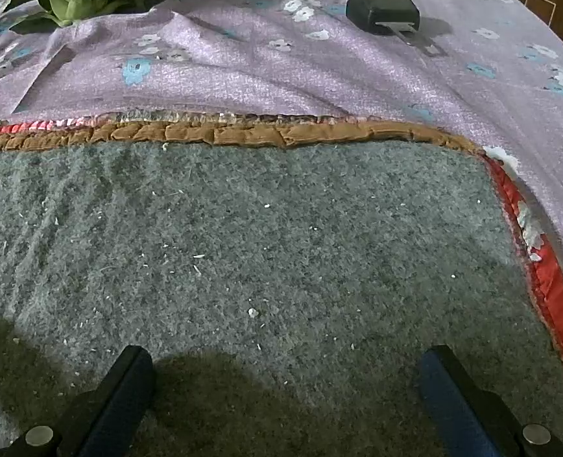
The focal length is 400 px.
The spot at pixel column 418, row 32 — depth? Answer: about 29 cm
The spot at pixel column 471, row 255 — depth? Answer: about 14 cm
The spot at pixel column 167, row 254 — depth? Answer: about 14 cm
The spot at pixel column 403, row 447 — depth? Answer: about 10 cm
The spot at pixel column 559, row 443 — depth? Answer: about 6 cm
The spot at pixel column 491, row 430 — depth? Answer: about 7 cm
